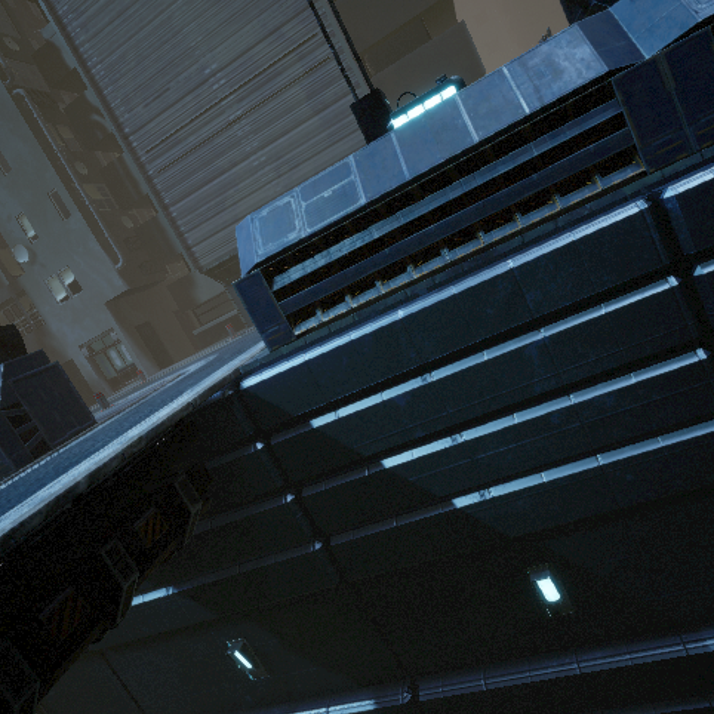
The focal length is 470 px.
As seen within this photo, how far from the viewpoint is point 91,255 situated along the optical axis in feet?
72.3

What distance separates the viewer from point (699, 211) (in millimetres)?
4798

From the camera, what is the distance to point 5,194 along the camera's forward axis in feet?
72.7

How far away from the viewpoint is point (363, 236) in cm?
632

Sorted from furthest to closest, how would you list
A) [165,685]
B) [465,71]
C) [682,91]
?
[465,71], [165,685], [682,91]

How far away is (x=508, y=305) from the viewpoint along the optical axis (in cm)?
566

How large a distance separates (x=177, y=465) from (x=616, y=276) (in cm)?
695

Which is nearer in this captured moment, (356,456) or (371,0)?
(356,456)

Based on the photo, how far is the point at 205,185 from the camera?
17914 millimetres

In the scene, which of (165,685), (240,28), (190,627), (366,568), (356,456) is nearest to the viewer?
(356,456)

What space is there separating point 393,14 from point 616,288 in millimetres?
16786

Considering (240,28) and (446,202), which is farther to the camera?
(240,28)

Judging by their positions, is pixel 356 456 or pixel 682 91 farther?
pixel 356 456

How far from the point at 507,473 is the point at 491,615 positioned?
2.68m

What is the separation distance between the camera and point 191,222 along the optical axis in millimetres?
18570

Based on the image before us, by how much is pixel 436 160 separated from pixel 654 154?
2.50 m

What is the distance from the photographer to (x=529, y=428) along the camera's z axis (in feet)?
20.1

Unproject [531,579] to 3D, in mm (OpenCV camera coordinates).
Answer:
(2530, 3185, 6915)

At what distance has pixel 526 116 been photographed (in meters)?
5.37

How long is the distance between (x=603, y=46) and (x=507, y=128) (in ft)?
4.62

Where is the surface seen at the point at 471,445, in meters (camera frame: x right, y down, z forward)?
(1.57, 1.17, 6.42)

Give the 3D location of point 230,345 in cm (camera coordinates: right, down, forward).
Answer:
(-391, -41, 1510)

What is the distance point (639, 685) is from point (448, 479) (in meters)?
4.20
